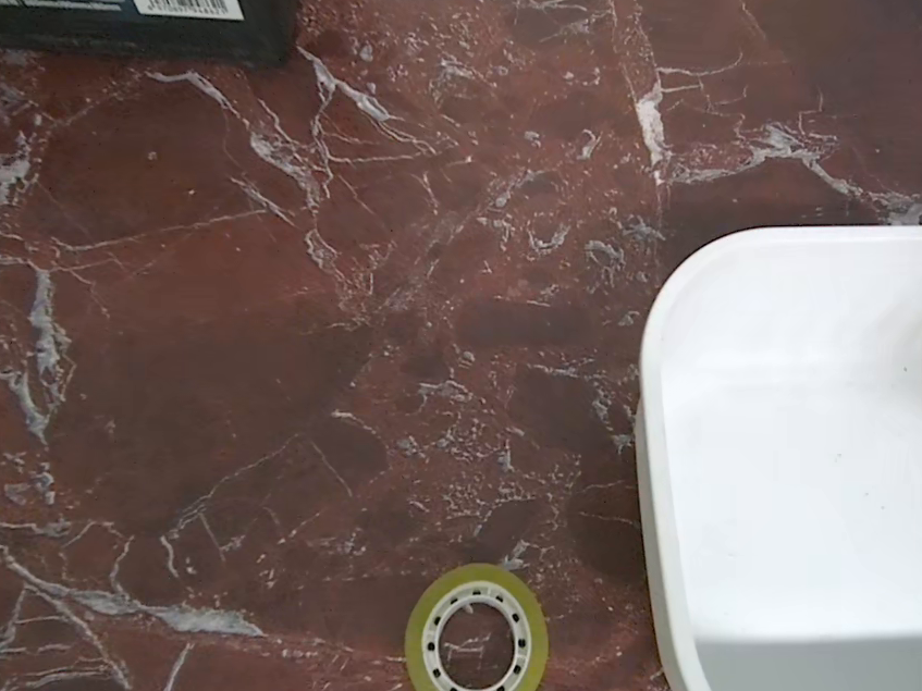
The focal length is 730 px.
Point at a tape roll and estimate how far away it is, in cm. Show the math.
Position in the image: (480, 584)
Endpoints: (406, 645), (546, 645)
Size in the image = 546 - 406 = 140 px
Actual size ≈ 4.5 cm
Distance from the camera = focal length · actual size / size in the image = 730 · 4.5 / 140 = 23.5 cm
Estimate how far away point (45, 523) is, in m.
0.254
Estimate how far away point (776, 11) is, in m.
0.367
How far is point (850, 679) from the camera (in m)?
0.252
